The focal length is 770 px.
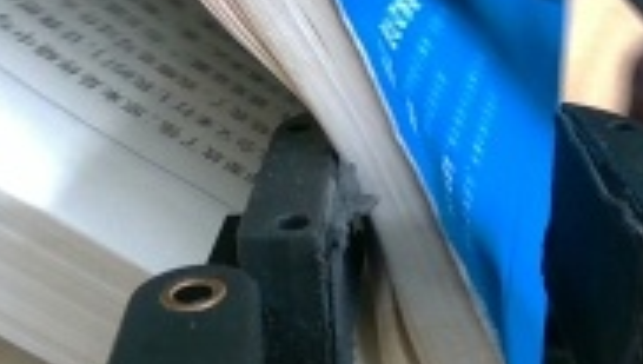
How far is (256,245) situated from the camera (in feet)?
0.238

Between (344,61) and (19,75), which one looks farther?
(19,75)

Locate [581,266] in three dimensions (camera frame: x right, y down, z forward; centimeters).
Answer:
(3.1, 1.0, 8.8)

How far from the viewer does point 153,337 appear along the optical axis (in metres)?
0.063

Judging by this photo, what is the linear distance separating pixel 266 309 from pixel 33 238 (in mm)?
38

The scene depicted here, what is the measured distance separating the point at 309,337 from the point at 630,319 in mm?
31

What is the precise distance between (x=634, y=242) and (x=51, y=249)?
0.069m

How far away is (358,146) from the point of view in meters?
0.093

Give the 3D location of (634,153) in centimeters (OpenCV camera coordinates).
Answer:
(3.6, -0.3, 8.6)

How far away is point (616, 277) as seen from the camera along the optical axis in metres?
0.076

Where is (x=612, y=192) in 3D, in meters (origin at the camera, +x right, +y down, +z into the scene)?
(0.032, 0.001, 0.080)

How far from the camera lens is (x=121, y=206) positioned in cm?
10.2

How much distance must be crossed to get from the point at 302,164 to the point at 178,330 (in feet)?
0.098

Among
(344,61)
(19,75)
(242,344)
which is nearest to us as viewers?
(242,344)

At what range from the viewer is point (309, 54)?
0.090 m

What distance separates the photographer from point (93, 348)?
10.6cm

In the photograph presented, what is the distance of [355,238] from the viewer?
0.091 meters

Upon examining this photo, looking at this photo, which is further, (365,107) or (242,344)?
(365,107)

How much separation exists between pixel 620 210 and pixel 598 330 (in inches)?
0.55

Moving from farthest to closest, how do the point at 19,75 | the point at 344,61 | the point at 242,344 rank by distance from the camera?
1. the point at 19,75
2. the point at 344,61
3. the point at 242,344

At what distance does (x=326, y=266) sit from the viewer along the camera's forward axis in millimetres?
75

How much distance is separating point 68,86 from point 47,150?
13 mm

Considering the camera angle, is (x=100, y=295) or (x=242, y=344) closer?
(x=242, y=344)
